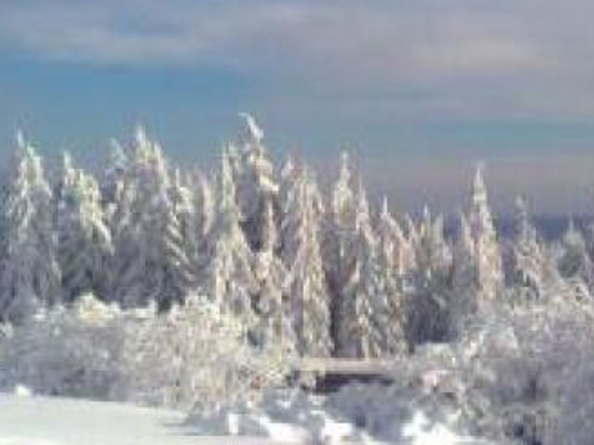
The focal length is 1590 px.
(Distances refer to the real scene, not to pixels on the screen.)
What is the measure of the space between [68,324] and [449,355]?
8.01 metres

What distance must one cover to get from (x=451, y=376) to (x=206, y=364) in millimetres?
6679

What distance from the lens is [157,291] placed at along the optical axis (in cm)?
6079

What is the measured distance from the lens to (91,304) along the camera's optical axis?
99.7ft

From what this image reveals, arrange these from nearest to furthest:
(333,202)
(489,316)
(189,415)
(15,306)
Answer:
(189,415), (489,316), (15,306), (333,202)

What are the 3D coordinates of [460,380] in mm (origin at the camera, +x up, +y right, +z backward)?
(-2475, 2558, -24923)

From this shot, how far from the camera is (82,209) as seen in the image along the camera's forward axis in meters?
63.0

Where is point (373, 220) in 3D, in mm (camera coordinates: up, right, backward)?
(81, 3546, -74088)

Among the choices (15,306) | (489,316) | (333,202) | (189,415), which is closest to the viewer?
(189,415)

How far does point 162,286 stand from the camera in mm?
61185

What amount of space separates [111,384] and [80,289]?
33562 millimetres

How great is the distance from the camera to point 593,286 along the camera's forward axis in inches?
2937

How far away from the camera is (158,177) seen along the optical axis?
62943 millimetres

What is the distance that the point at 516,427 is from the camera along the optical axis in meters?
24.5

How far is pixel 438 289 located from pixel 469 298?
4.20 m

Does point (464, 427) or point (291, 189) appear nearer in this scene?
point (464, 427)

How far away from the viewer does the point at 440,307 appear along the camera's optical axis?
242 feet

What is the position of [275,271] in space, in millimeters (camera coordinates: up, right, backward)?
(-1908, -843, -62340)

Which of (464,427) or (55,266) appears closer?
(464,427)

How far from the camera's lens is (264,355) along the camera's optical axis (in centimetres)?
3300

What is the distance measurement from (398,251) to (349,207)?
14.0 feet

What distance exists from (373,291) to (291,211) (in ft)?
19.3
